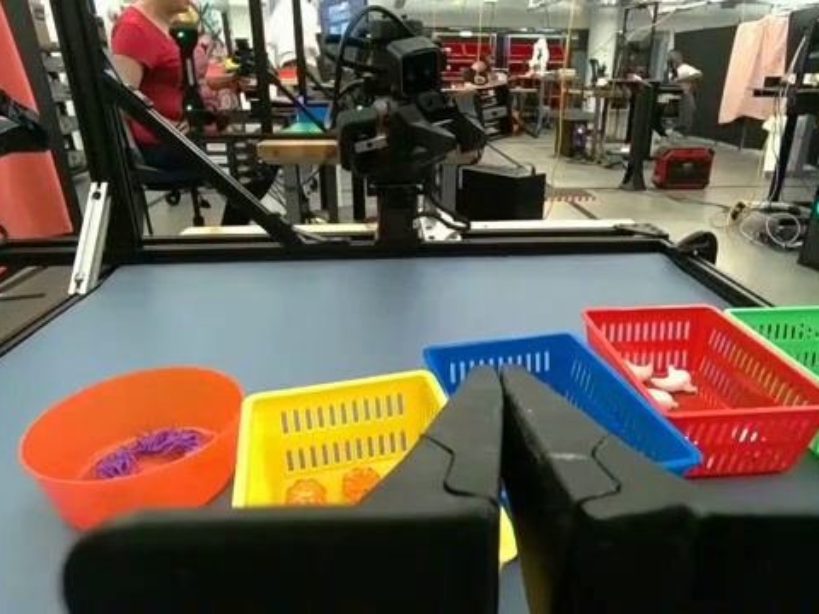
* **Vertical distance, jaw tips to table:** 0.174 meters.
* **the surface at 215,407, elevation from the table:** 0.026 meters.
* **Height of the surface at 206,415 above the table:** 0.019 meters.
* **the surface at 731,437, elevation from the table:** 0.039 meters.
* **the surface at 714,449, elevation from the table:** 0.030 meters.
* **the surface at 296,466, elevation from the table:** 0.016 meters.
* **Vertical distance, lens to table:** 0.234 meters.
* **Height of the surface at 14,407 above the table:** 0.000 meters.
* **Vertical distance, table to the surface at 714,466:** 0.015 meters.
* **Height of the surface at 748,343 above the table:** 0.053 meters.
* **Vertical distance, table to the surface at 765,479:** 0.000 meters.
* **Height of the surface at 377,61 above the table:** 0.241 meters.
